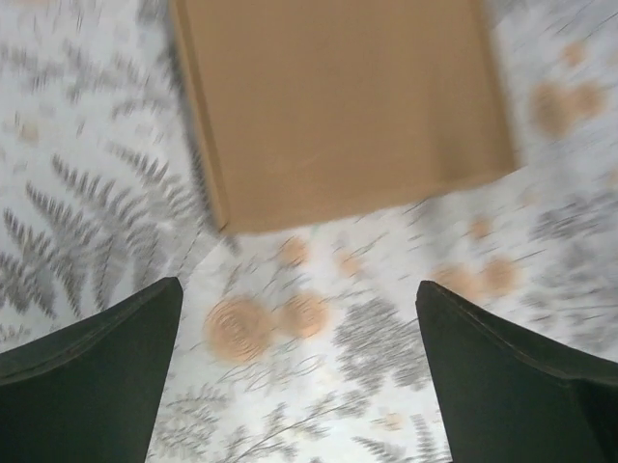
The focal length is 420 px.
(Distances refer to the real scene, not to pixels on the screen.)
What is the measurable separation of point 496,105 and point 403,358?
0.585ft

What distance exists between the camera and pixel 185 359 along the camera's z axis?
23.5 centimetres

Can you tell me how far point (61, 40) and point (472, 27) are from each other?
0.25 m

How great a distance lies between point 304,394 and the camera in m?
0.25

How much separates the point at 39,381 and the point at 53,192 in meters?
0.19

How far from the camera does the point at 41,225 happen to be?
0.725 feet

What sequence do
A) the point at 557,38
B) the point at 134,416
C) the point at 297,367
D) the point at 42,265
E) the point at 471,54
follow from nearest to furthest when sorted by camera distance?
the point at 134,416, the point at 42,265, the point at 297,367, the point at 471,54, the point at 557,38

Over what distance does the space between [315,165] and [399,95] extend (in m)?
0.07

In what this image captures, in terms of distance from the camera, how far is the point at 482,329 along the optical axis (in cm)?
9.8

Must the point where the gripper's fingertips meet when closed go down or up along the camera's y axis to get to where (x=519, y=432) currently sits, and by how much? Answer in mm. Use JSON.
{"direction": "down", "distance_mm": 19}

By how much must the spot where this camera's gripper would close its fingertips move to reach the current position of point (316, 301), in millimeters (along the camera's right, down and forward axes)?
(7, 23, 110)

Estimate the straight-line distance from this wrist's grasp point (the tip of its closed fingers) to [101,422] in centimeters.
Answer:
7.6

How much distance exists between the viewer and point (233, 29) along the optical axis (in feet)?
0.73

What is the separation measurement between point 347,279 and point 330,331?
34 millimetres

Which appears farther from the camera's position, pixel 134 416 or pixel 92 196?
pixel 92 196

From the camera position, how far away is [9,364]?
0.07 m

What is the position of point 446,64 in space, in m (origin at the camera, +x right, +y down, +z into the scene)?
(0.088, -0.107, 0.265)

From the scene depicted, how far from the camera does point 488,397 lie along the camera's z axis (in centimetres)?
9.4

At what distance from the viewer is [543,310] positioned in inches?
12.03

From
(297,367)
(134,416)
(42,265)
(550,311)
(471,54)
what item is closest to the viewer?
(134,416)

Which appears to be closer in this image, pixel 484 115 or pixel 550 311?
pixel 484 115

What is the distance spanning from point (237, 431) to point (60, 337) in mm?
174

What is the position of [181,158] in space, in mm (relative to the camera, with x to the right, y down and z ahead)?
(-75, -43, 244)

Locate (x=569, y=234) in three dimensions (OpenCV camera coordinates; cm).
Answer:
(20.1, 0.3, 31.9)

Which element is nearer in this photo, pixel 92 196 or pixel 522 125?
pixel 92 196

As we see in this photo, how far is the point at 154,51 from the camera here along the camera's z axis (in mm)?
246

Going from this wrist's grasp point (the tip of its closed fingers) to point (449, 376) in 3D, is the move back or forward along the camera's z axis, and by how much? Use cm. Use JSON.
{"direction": "back", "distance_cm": 3.2}
